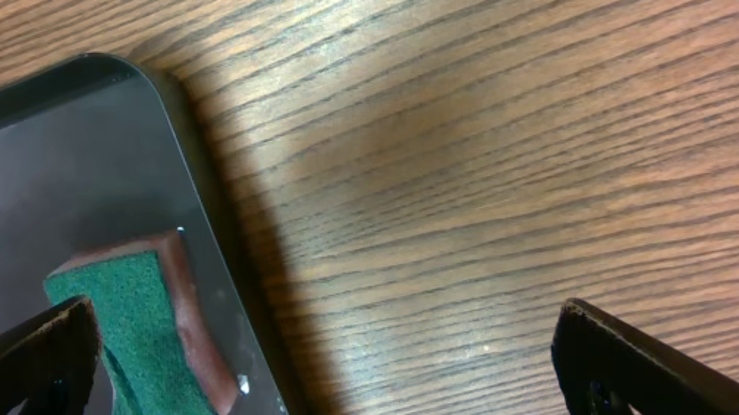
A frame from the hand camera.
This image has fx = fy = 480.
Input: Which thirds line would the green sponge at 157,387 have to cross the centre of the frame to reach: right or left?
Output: right
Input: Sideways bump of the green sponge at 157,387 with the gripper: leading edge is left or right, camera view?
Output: left
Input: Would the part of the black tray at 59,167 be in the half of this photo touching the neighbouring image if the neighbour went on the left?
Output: yes
